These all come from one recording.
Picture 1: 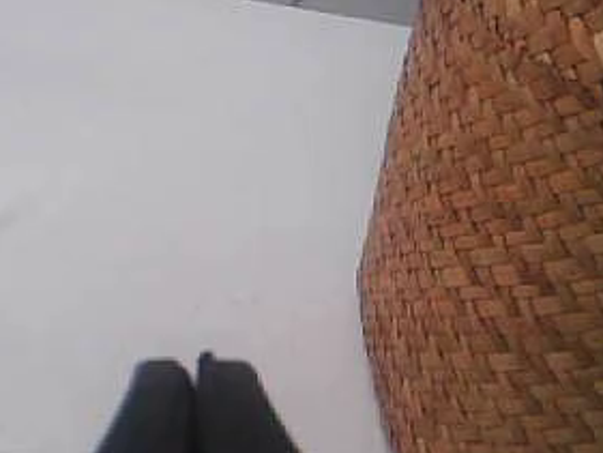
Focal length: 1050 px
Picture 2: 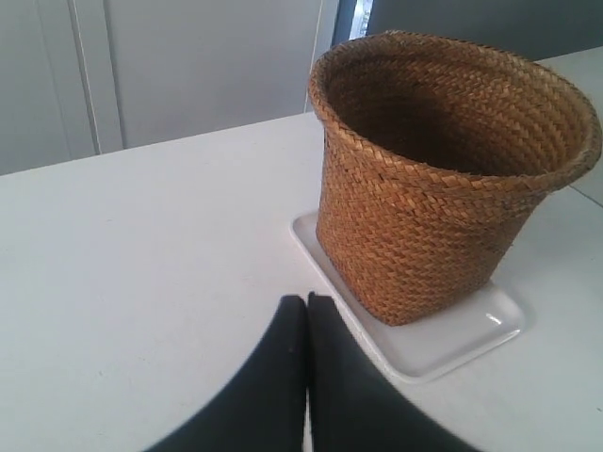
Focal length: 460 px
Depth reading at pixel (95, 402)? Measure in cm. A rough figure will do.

40 cm

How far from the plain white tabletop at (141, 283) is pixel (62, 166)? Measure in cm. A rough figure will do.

26 cm

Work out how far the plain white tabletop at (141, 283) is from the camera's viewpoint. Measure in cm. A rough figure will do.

51 cm

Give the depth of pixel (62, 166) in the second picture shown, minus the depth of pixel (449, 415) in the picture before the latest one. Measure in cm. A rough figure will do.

33 cm

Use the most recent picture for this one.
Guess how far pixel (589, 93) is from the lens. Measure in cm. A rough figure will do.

109 cm

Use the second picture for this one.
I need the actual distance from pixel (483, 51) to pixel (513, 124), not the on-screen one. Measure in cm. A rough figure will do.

9 cm

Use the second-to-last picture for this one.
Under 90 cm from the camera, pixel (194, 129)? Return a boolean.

true

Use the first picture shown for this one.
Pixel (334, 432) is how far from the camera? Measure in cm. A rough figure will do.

39 cm

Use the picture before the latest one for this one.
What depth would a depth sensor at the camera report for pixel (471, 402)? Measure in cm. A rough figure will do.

33 cm

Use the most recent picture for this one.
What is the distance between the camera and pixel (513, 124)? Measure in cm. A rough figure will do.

51 cm

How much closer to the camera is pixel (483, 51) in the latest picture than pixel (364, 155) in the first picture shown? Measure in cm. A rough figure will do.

8 cm

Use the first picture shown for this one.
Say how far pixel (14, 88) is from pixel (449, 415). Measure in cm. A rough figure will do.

31 cm

